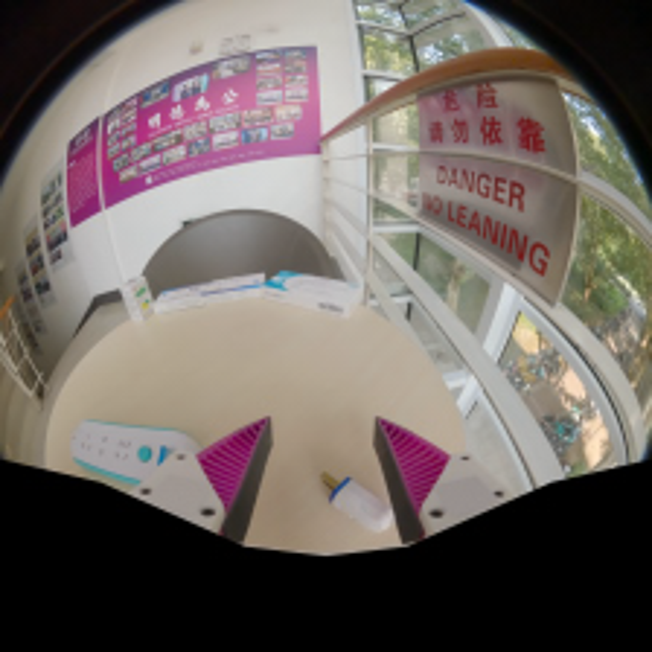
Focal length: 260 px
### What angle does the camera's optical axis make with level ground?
About 37°

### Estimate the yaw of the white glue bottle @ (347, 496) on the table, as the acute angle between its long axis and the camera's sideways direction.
About 41°

